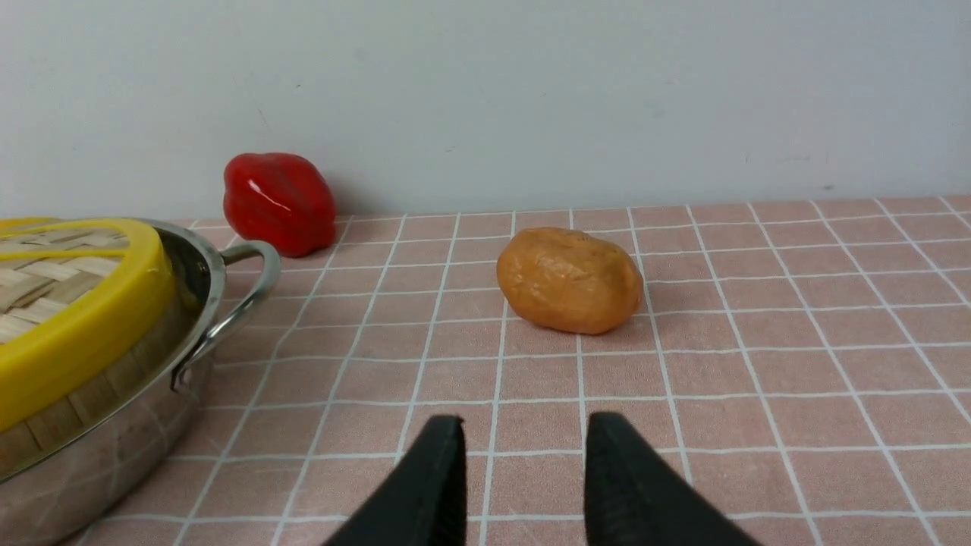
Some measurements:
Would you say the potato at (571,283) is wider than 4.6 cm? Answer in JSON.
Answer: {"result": true}
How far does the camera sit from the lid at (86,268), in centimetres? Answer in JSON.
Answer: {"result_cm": 34.7}
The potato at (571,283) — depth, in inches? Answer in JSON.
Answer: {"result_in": 15.4}
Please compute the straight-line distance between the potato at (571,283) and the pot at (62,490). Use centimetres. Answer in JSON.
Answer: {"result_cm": 26.0}
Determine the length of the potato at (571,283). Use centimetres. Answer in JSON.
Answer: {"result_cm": 8.9}
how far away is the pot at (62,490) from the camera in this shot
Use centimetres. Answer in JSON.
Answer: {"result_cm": 28.6}
